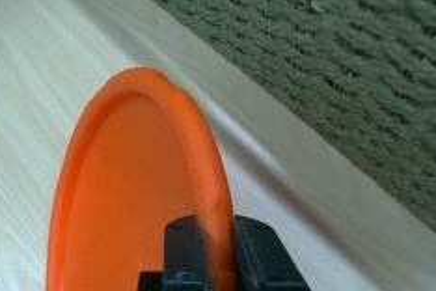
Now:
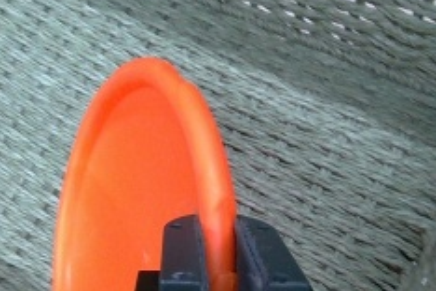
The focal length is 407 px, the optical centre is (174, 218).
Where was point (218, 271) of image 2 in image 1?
moved
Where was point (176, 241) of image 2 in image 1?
on the gripper
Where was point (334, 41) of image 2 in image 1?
out of view
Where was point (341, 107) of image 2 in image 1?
out of view
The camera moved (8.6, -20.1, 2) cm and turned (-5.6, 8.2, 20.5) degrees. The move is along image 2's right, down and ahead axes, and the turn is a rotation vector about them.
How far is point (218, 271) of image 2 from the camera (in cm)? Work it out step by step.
Match in image 1: it moved, so can't triangulate
Depth: about 9.2 cm
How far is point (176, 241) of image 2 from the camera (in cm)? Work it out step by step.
Match in image 1: it moves with the camera, so can't triangulate
Depth: about 9.1 cm
